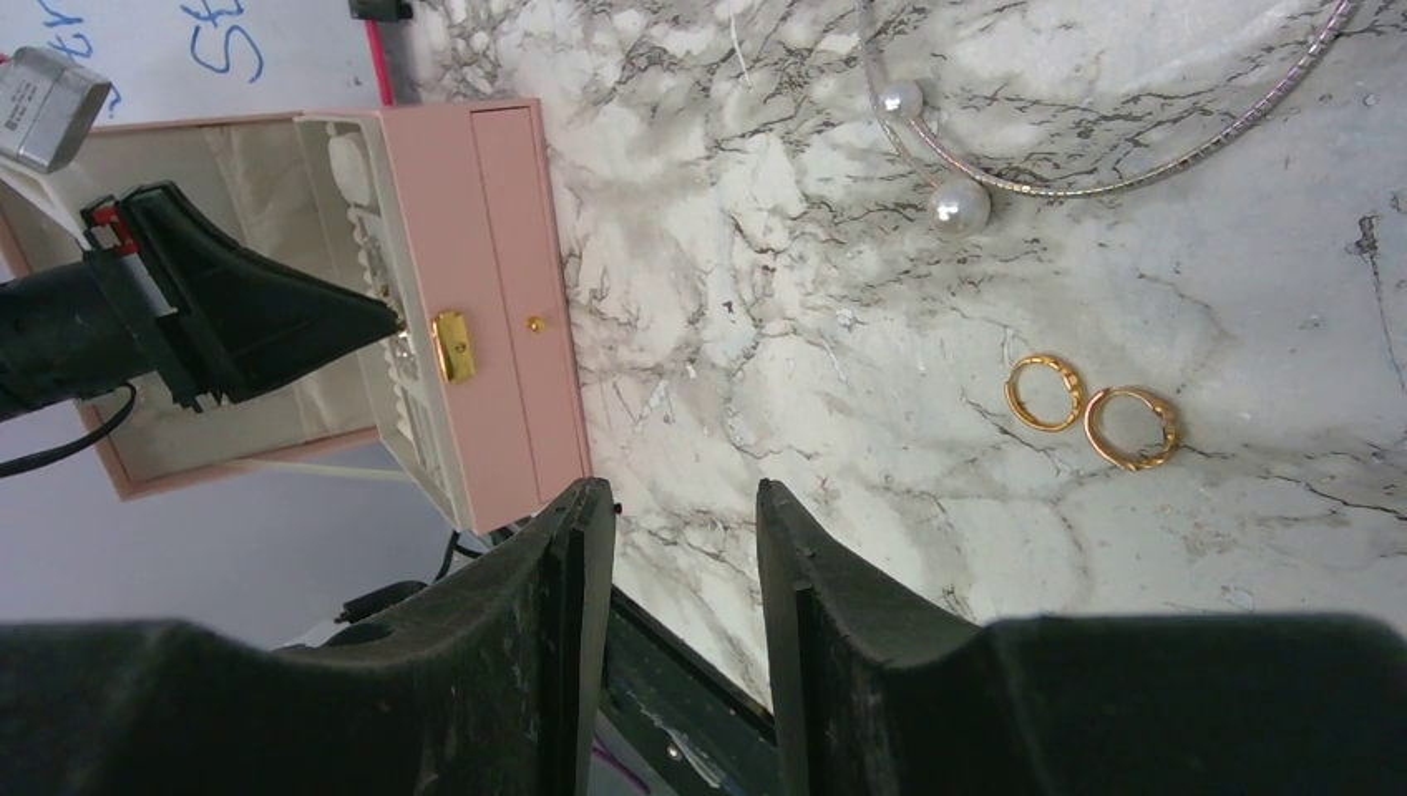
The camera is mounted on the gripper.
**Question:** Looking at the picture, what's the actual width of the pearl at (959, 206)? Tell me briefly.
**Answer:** Something like 14 millimetres.

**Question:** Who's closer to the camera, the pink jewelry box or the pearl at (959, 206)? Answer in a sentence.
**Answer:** It's the pearl.

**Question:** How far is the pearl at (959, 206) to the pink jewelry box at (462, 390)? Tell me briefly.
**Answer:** Around 280 millimetres, point to point.

